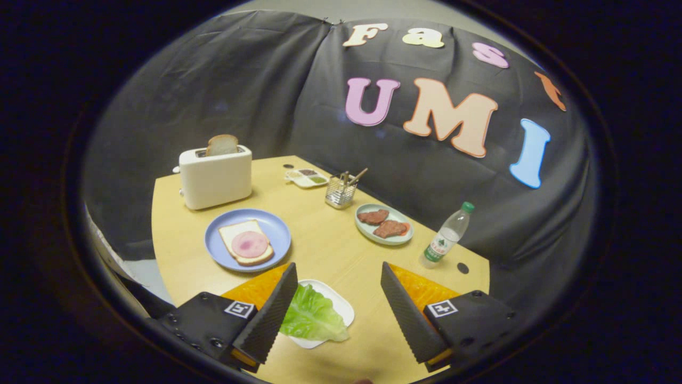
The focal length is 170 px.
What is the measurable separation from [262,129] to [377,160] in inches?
28.04

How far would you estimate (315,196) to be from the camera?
652 mm

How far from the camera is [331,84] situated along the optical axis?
0.82m

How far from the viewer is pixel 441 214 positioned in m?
0.70

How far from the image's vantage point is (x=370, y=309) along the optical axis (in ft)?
0.96

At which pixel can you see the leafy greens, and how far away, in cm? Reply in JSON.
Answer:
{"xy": [312, 318], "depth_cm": 23.6}

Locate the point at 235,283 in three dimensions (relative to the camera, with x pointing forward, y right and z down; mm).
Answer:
(266, -227, 199)

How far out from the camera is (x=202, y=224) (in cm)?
36.1

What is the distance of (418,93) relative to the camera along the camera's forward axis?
1.924 ft

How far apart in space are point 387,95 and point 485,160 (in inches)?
21.65

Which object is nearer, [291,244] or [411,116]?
[291,244]

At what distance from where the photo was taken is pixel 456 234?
35.1cm

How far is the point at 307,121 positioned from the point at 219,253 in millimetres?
973

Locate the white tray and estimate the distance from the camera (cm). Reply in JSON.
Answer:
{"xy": [341, 304], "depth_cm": 28.7}

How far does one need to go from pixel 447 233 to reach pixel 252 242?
458 millimetres

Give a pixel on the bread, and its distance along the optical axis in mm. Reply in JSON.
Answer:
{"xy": [230, 232], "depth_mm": 350}

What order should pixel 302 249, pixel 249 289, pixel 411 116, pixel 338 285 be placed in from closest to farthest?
1. pixel 249 289
2. pixel 338 285
3. pixel 302 249
4. pixel 411 116

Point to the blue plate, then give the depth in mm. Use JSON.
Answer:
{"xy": [277, 226], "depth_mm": 426}

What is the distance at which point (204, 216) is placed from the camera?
1.264 ft

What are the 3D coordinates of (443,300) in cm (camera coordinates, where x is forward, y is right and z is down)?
(7.3, 5.7, 6.8)

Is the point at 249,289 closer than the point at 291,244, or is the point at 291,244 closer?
the point at 249,289
